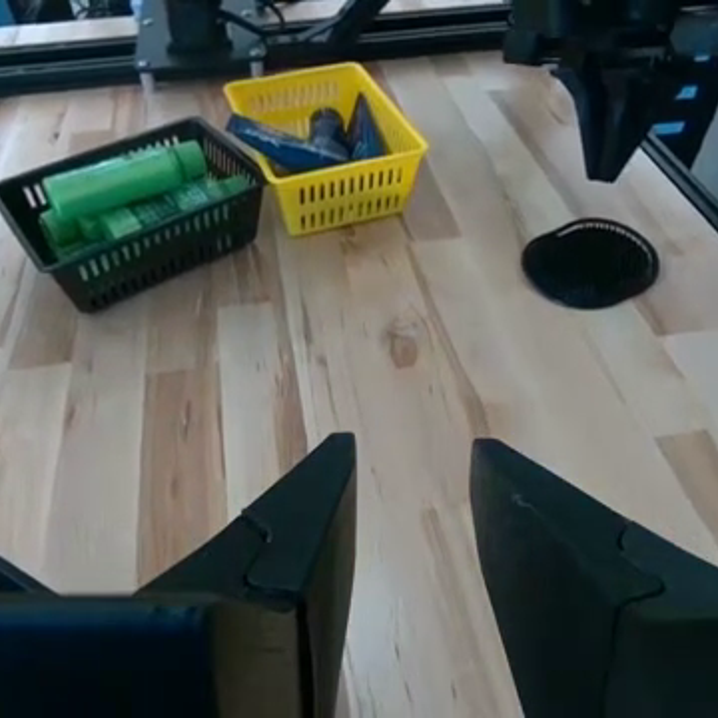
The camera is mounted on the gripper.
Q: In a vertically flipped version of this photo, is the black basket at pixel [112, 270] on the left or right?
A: left
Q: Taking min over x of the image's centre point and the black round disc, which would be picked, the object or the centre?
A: the centre
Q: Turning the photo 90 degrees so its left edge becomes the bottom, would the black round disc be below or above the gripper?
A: above
